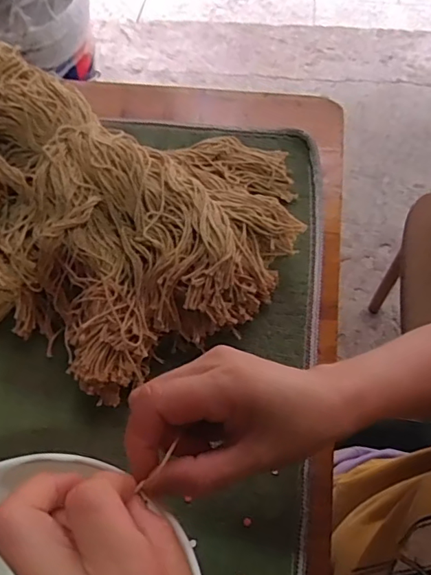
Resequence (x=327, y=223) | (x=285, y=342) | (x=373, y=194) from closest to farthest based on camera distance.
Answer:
1. (x=285, y=342)
2. (x=327, y=223)
3. (x=373, y=194)

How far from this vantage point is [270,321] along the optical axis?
0.43 metres

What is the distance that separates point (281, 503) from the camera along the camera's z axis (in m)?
0.36

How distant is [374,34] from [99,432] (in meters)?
1.56

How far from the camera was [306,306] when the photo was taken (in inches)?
16.98

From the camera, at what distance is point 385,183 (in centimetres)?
133.2

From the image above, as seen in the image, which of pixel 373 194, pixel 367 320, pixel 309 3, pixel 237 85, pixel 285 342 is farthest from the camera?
pixel 309 3

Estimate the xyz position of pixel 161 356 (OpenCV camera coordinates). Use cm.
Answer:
(-4.5, 5.8, 40.8)

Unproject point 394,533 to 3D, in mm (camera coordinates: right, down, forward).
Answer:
(113, 155, 297)

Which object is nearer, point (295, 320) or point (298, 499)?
point (298, 499)

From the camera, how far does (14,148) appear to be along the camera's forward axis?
0.43 meters

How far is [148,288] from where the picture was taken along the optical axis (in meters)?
0.39

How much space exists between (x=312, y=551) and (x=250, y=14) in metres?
1.81

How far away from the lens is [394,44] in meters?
1.55

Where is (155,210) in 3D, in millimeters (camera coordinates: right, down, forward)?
(-46, -58, 393)

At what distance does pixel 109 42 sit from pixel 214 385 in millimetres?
1596

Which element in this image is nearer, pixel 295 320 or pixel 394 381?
pixel 394 381

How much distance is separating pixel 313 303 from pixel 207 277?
103 millimetres

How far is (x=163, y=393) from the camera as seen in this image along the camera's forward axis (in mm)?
230

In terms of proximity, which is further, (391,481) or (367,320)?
(367,320)

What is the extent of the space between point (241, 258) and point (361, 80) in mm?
1273

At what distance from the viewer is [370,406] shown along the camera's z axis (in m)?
0.29

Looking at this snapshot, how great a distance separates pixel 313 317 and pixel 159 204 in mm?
159
